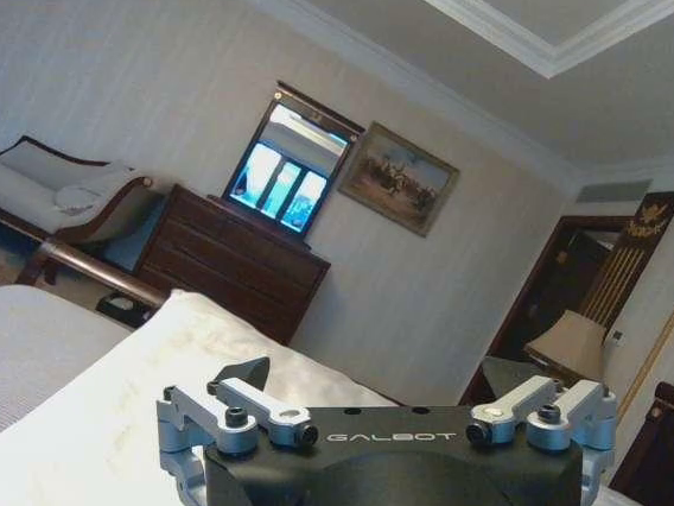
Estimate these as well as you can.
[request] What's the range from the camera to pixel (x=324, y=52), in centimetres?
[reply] 355.7 cm
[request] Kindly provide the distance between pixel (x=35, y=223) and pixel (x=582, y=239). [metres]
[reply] 3.790 m
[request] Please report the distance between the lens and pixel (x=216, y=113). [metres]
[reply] 3.523 m
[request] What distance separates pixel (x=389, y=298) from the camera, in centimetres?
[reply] 376.4 cm
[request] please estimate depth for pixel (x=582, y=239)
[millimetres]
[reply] 3602 mm
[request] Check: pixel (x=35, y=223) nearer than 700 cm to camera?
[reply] yes
